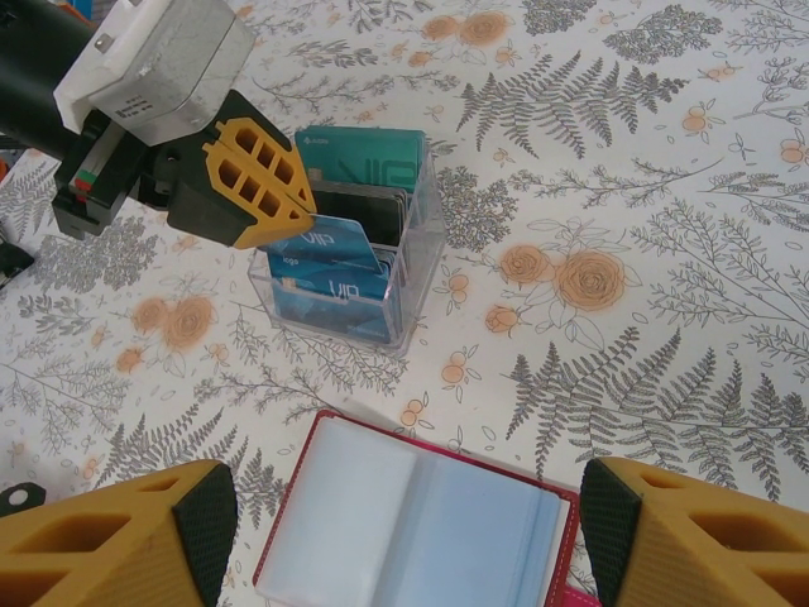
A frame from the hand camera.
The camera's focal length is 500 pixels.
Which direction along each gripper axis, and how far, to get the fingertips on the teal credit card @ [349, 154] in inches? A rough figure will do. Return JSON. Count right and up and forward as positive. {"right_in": -1, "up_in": 1, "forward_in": 10}
